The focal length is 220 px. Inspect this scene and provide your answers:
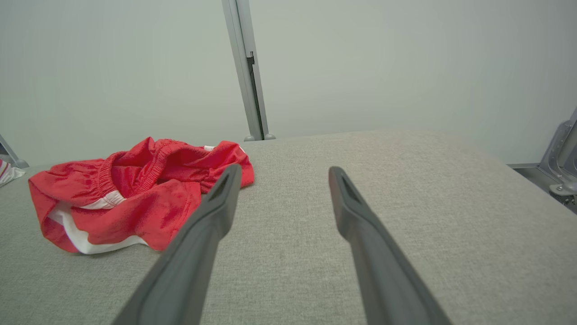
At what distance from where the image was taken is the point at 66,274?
213 mm

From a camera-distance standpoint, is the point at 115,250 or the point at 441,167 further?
the point at 441,167

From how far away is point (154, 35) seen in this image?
1.954 ft

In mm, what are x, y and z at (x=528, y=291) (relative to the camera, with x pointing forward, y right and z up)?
(164, 195, -106)

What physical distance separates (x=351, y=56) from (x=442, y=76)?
27.4 cm

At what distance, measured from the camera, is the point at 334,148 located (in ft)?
1.258

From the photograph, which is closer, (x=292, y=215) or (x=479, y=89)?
(x=292, y=215)

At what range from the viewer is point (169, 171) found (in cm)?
28.1

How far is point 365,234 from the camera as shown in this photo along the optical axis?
0.236ft

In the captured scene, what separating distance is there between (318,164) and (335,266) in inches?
6.47

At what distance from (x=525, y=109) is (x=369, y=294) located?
950mm

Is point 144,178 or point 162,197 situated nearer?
point 162,197

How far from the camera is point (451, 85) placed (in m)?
0.630

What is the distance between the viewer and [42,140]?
786 millimetres

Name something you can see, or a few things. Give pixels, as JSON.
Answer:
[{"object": "metal bracket", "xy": [560, 158]}]

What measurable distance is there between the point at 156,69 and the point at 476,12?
87.9 cm

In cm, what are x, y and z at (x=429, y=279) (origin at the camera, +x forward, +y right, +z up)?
(18.2, 12.0, -10.1)

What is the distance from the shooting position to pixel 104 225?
21.1 cm
